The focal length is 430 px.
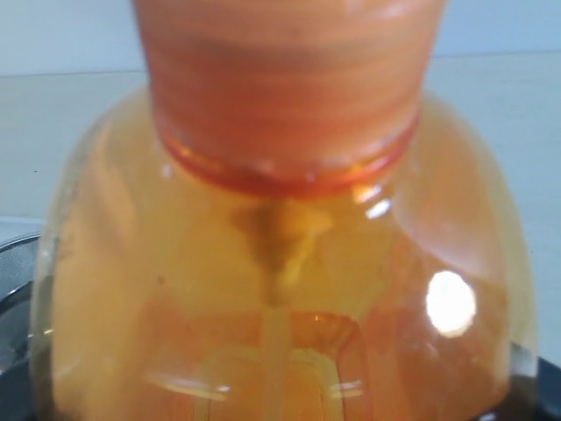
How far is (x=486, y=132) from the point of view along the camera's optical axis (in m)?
0.465

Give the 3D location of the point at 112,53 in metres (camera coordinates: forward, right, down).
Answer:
(0.629, -0.241, -0.199)

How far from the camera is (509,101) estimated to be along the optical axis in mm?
493

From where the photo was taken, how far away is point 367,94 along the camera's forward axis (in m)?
0.497

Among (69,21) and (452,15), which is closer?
(452,15)

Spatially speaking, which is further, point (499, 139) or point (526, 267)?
point (499, 139)

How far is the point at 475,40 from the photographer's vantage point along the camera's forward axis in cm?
50.9

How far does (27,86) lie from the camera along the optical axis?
27.99 inches

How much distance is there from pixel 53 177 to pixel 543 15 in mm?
587

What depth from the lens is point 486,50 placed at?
514 millimetres

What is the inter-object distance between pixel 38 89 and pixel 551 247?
72.9 cm

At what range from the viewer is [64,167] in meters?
0.539

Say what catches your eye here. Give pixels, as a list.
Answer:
- orange soap bottle (280,290)

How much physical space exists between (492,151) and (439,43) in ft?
0.523

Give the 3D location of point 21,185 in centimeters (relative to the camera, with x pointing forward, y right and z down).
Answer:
(52.9, -31.2, -0.8)

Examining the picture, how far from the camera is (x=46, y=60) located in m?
0.664

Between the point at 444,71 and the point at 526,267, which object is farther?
the point at 444,71

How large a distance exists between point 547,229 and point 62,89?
0.676 m
